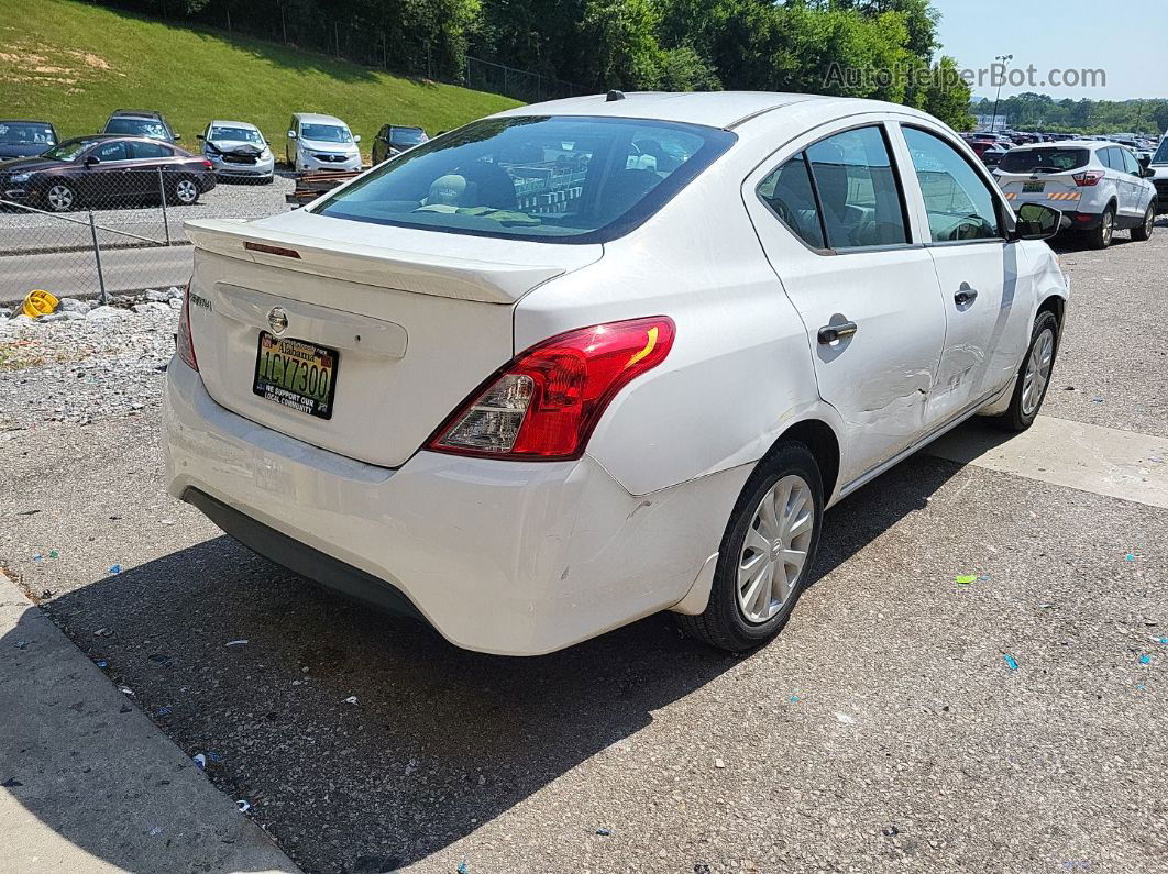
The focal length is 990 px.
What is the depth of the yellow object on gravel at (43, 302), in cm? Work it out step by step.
Endpoints: (21, 304), (60, 304)
Real size ≈ 35.6 cm
Apparent size = 60 − 21 = 39 px
Depth = focal length × real size / apparent size = 990 × 35.6 / 39 = 903.7 cm
